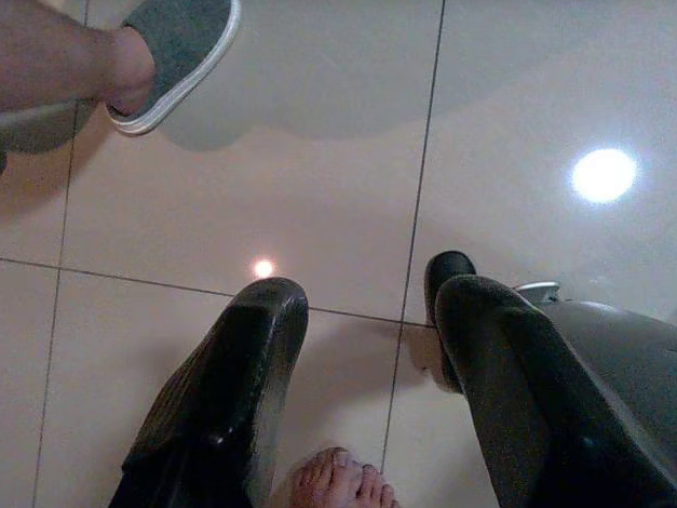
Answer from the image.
<question>Tell me the distance between the camera and pixel (607,221).</question>
<answer>~57.9 cm</answer>
<question>From where this photo was taken, how far away is pixel (613,104)?</question>
<answer>~56.3 cm</answer>
<question>At what distance from the camera does pixel (147,294) appear?</question>
<answer>~68.7 cm</answer>
<question>Checking: how far is pixel (156,289) from my camera right now?</question>
<answer>~68.4 cm</answer>
<question>Camera-to-pixel (163,186) range?</question>
<answer>~66.0 cm</answer>
<question>Pixel (281,38) is less than 30 cm from camera, true?</question>
<answer>nope</answer>
<question>What is the distance between the camera and pixel (63,208)?</question>
<answer>~69.2 cm</answer>
